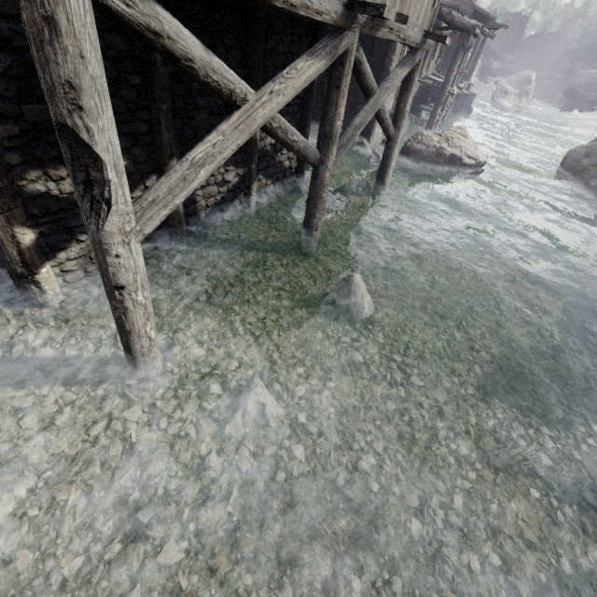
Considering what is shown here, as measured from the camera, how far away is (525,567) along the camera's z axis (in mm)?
3723

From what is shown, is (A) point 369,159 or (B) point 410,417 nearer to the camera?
(B) point 410,417

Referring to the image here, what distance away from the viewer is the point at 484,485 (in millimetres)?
4359

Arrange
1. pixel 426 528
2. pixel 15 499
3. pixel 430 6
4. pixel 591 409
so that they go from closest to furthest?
pixel 15 499 → pixel 426 528 → pixel 591 409 → pixel 430 6

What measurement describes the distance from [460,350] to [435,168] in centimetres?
994

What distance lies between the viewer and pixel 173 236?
21.3ft

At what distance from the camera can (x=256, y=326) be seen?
18.7 ft

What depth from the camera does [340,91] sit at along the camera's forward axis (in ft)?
18.0

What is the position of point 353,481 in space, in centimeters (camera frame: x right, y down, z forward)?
(75, 250, 408)

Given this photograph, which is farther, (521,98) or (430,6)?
(521,98)

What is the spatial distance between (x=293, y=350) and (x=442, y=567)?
3.48 metres

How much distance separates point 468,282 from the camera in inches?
324

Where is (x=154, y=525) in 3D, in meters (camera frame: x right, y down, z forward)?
(-1.56, 2.45, 3.22)

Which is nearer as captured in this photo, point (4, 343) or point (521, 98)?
point (4, 343)

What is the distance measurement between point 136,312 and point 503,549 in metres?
5.52

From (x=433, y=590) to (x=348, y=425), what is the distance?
199 centimetres

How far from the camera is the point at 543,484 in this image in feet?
14.8

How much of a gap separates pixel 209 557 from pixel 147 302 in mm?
2966

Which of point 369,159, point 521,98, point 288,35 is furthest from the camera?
point 521,98

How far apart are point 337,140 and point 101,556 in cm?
717

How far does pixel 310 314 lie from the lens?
20.3 feet

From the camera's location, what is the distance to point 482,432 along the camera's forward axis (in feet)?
16.4

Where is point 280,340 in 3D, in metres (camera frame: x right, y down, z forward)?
(-0.34, 0.78, 5.58)
